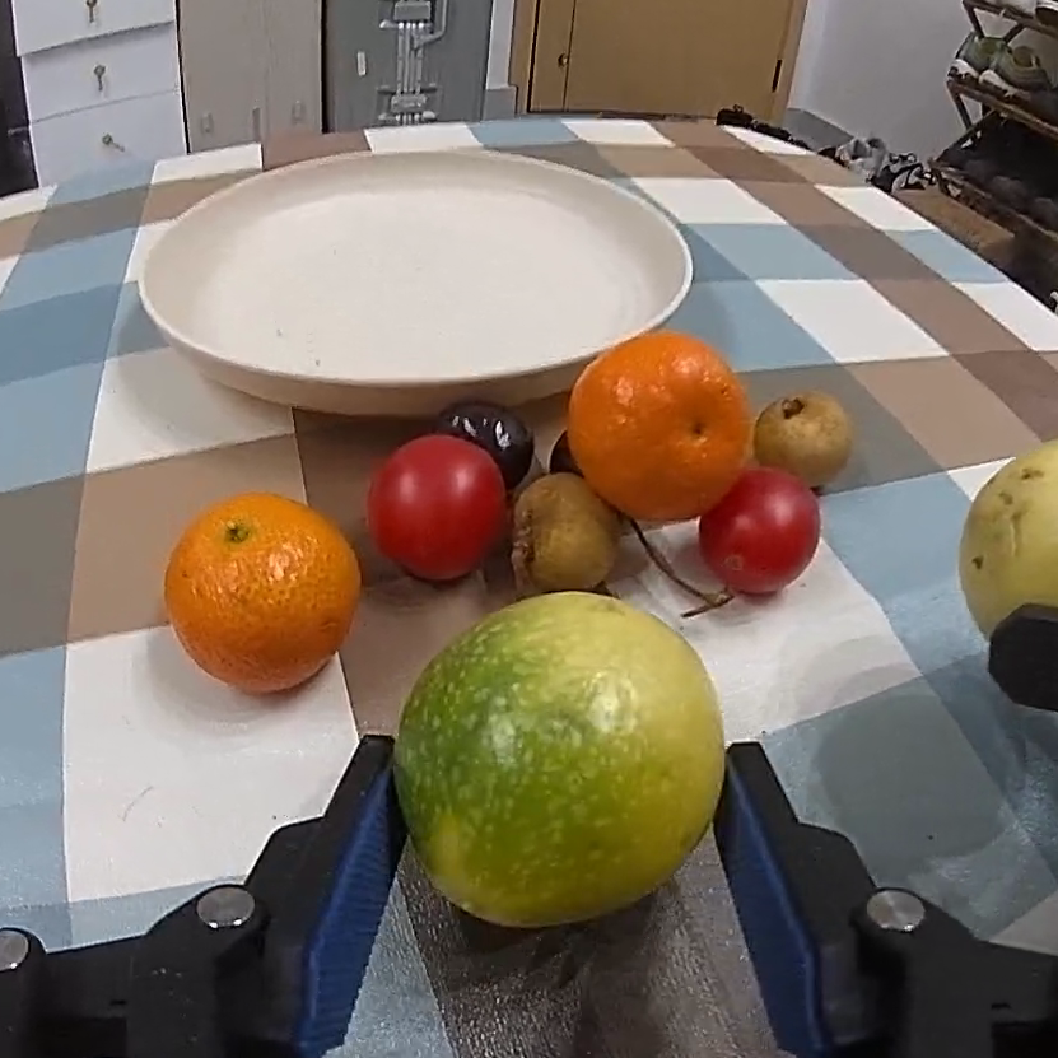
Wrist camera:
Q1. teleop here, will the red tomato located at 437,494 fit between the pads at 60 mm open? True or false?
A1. true

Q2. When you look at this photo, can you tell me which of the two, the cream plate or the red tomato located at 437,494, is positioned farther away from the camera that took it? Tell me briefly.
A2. The cream plate is further away.

